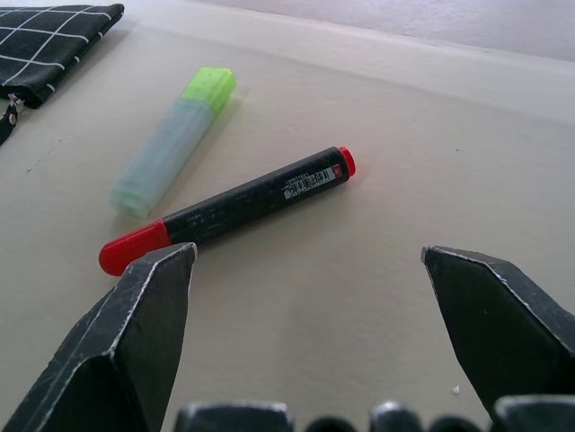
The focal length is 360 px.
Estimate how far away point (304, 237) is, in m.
0.153
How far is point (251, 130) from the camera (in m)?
0.188
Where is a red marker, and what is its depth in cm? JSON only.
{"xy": [229, 207], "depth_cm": 15.8}
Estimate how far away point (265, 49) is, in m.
0.229
